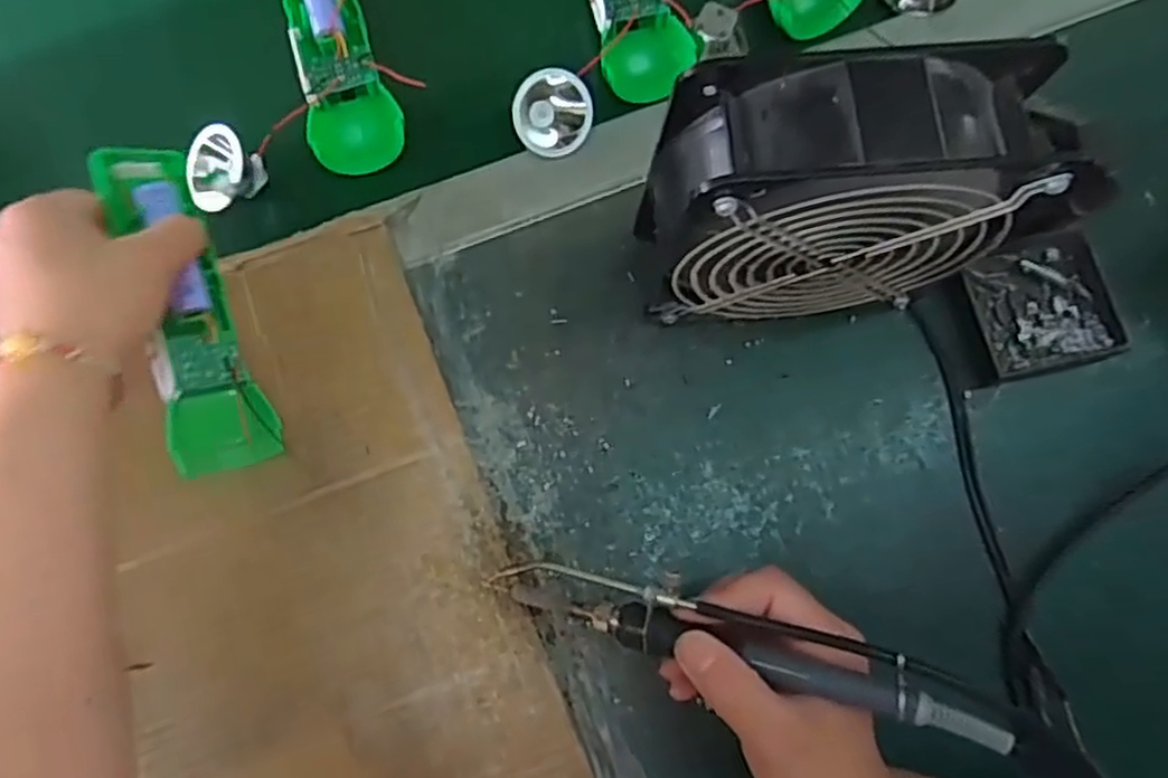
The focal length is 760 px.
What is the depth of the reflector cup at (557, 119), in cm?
42.7
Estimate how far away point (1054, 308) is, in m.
0.399
